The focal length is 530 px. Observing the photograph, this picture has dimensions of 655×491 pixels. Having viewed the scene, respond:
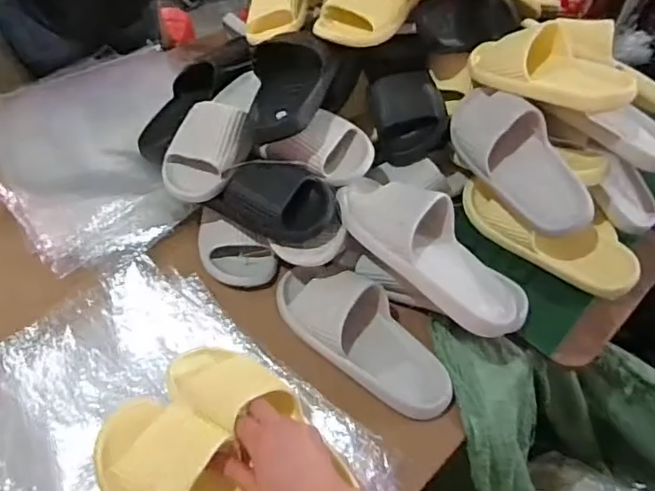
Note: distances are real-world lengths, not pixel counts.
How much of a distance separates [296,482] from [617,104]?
0.644 metres

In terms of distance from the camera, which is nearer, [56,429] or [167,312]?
[56,429]

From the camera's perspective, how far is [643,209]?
0.832 metres

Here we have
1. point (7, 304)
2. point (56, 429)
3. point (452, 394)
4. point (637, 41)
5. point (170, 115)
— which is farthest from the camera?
point (637, 41)

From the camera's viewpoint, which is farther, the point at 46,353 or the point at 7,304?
the point at 7,304

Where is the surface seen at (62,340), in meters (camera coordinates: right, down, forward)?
(-0.314, 0.113, 0.620)

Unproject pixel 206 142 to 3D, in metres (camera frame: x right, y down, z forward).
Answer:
(-0.168, -0.143, 0.735)

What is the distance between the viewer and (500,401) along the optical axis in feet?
2.117

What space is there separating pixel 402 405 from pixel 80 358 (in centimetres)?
38.4

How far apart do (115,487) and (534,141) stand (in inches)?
26.19

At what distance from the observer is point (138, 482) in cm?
45.5

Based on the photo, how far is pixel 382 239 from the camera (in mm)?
650

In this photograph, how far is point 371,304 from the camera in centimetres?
68.2

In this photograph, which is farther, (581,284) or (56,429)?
(581,284)

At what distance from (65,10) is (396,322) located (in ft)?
2.867

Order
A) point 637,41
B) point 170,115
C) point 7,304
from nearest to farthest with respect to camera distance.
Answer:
1. point 7,304
2. point 170,115
3. point 637,41

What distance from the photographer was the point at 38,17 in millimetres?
1015

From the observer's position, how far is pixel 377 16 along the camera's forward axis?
2.537ft

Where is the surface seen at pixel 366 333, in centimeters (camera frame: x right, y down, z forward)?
(5.0, 11.2, 67.3)

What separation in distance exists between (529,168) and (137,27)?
2.635 feet

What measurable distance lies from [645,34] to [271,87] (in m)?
0.996

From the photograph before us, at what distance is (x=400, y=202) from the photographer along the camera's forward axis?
2.264ft

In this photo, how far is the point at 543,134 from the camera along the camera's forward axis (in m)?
0.748
